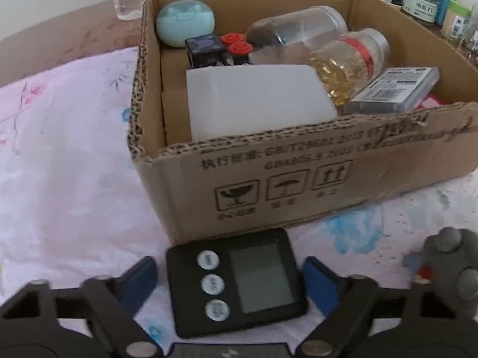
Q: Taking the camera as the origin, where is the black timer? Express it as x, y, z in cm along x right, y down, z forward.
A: (0.8, 4.5, 14.7)
